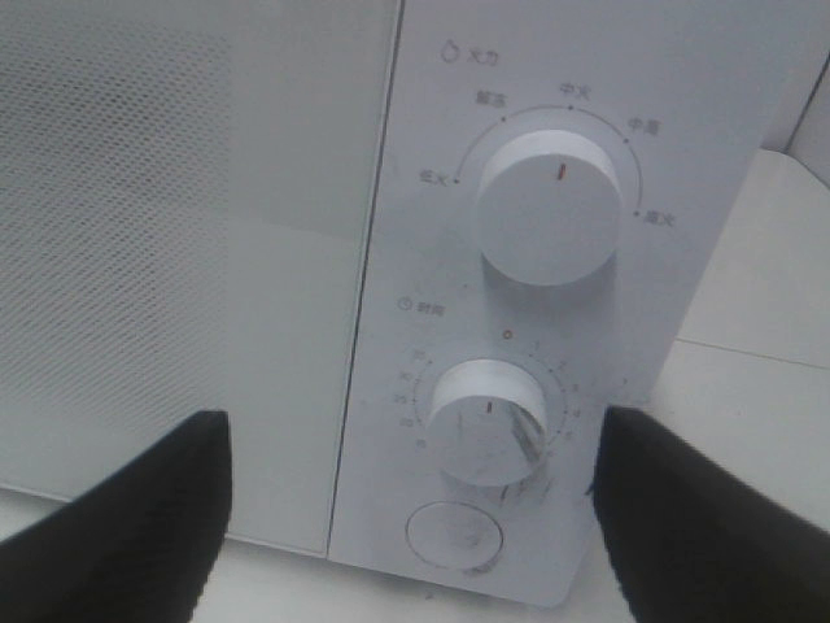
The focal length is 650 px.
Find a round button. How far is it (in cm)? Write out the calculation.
Pixel: (453, 534)
Edges: (408, 528), (501, 543)
Apparent span = sqrt((501 - 408)**2 + (543 - 528)**2) = 94 px
Physical span ~ 3.5 cm
Distance from the camera = focal length * physical span / apparent span = 650 * 3.5 / 94 = 24.2 cm
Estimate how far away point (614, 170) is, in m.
0.167
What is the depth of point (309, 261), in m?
0.197
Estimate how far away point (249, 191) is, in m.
0.189
